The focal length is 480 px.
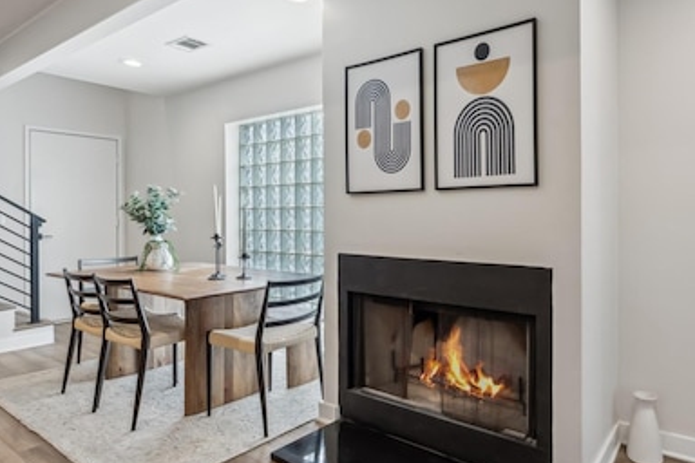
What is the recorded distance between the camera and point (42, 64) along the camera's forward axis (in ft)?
12.3

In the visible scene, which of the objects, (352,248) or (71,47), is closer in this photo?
(352,248)

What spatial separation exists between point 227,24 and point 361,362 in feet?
8.04

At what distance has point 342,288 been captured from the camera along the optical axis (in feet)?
8.47

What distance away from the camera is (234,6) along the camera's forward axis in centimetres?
313

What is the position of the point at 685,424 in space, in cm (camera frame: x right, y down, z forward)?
(158, 91, 205)

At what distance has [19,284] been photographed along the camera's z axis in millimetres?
5493

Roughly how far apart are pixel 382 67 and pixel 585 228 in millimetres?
1243

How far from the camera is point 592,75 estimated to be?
1.82 meters

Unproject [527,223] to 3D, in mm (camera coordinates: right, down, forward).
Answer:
(737, -34, 1863)

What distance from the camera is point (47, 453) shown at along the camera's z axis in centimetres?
257

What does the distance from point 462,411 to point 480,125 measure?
51.3 inches

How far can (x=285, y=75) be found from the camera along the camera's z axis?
4.35 meters

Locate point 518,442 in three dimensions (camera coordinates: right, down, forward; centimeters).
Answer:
(71, 87, 192)

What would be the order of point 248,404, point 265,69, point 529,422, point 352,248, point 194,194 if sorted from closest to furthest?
point 529,422 → point 352,248 → point 248,404 → point 265,69 → point 194,194

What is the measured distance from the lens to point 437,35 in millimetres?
2148

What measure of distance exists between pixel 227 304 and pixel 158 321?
1.56 feet

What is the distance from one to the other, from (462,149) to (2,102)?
5179 mm

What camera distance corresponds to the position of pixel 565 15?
1731mm

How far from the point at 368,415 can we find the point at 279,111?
2887 mm

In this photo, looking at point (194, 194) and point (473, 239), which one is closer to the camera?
point (473, 239)

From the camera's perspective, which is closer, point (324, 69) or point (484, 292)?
point (484, 292)

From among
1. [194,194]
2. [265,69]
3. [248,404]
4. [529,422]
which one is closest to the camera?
[529,422]
